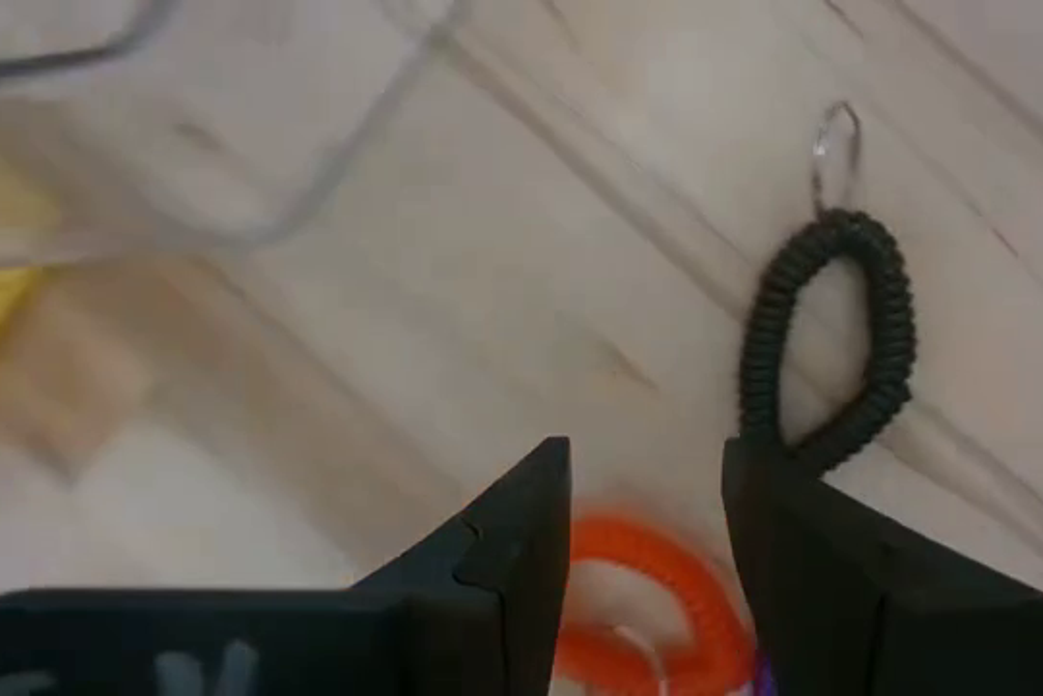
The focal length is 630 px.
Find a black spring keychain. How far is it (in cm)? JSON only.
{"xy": [845, 234], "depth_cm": 13.4}
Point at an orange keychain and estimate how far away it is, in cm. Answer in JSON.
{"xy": [599, 660], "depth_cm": 15.2}
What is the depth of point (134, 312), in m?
0.162
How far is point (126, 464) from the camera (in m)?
0.168
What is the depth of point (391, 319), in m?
0.153
